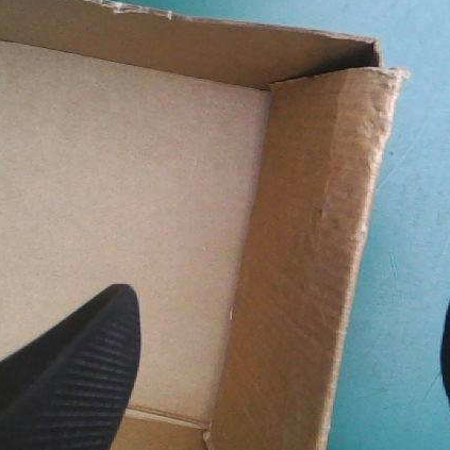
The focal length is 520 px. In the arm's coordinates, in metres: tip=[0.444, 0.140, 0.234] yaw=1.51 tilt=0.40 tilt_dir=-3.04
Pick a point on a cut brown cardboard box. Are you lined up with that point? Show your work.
Cut brown cardboard box: pixel (188, 160)
Spot straight below the gripper: (306, 258)
Error right in the picture ≈ -0.060 m
Error up in the picture ≈ 0.048 m
Picture right, in the arm's axes = (cos(yaw), sin(yaw)) = (cos(1.51), sin(1.51)) = (0.061, 0.998)
Picture up, in the arm's axes = (-sin(yaw), cos(yaw)) = (-0.998, 0.061)
Move = error right × picture right + error up × picture up = -0.060 × (0.061, 0.998) + 0.048 × (-0.998, 0.061) = (-0.052, -0.057) m
New position = tip + move = (0.444, 0.140) + (-0.052, -0.057) = (0.392, 0.083) m
Distance to move = √((-0.052)² + (-0.057)²) = 0.077 m
Lined up (within 0.02 m)? 0.077 ≥ 0.02, so no
